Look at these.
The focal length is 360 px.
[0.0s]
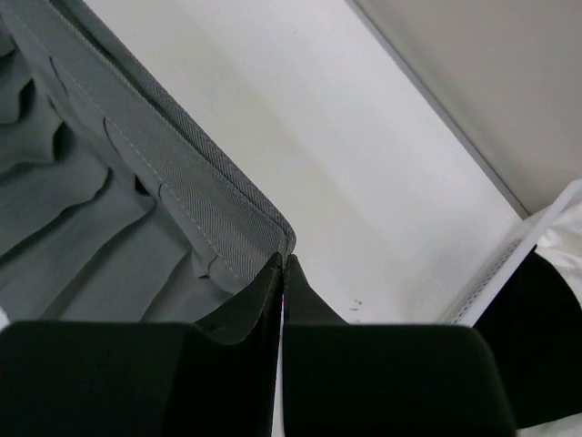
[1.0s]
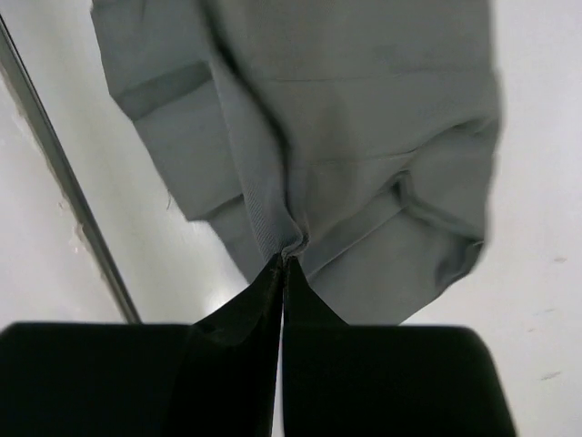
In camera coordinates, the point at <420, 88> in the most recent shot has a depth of 0.228 m.
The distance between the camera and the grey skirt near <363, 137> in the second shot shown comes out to 0.231 m.
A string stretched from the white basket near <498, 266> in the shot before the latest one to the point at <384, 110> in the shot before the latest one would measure 0.257 m.
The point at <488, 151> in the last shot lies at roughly 0.247 m from the camera.
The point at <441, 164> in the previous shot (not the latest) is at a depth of 0.522 m.
